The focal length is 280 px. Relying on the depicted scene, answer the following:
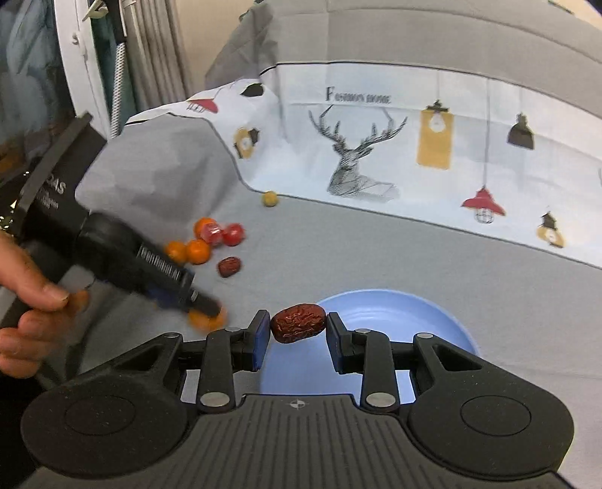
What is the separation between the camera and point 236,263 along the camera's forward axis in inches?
13.77

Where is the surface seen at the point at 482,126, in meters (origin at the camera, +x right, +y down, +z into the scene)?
(0.323, -0.220, 0.379)

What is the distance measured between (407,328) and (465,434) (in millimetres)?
235

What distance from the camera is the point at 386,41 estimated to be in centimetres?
40.1

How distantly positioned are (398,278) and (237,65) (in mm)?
665

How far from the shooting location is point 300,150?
549mm

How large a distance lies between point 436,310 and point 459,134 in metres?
0.339

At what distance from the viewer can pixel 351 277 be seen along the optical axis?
0.333 metres

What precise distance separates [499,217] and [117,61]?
3.036 feet

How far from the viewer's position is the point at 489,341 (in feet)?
0.774

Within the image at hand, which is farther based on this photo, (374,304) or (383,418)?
(374,304)

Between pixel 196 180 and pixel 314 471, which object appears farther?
pixel 196 180

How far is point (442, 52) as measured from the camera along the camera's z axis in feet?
1.202

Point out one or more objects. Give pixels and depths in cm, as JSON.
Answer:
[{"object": "red date", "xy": [298, 323], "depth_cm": 14.1}, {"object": "printed sheet", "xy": [376, 150], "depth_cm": 47.7}]

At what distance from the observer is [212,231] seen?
0.368m

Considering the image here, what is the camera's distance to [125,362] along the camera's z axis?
6.9 centimetres

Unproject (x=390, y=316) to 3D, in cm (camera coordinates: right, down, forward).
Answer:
(9.3, 6.6, 27.1)

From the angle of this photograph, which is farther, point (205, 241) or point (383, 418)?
point (205, 241)
